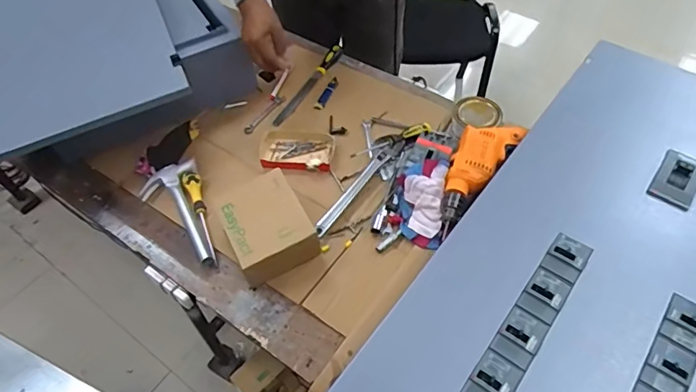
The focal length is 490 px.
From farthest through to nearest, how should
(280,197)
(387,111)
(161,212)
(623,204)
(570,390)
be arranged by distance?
(387,111), (161,212), (280,197), (623,204), (570,390)

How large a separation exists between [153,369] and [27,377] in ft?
1.585

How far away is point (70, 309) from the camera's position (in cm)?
162.2

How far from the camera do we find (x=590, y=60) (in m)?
1.009

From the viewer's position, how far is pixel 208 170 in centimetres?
104.0

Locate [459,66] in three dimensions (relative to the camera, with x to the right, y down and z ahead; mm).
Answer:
(486, -565, 2153)

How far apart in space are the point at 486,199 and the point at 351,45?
2.491ft

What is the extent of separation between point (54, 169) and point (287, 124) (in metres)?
0.505

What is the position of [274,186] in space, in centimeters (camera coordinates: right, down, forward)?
(-13.7, -1.8, 92.2)

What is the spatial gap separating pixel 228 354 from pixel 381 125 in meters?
0.833

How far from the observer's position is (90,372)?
1.528 meters

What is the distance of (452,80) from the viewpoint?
7.211 ft

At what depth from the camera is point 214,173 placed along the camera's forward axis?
3.405 ft

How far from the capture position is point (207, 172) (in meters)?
1.038

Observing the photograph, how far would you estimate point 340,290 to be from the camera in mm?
875

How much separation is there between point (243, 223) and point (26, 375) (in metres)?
0.664

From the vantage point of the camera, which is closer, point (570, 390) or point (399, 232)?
point (570, 390)

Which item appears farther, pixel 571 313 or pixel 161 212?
pixel 161 212

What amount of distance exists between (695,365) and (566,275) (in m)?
0.179

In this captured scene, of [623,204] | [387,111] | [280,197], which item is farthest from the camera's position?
[387,111]

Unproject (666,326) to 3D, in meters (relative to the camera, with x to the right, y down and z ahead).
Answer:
(0.418, 0.172, 0.647)

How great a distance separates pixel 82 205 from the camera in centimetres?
104.7

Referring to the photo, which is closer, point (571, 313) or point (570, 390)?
point (570, 390)
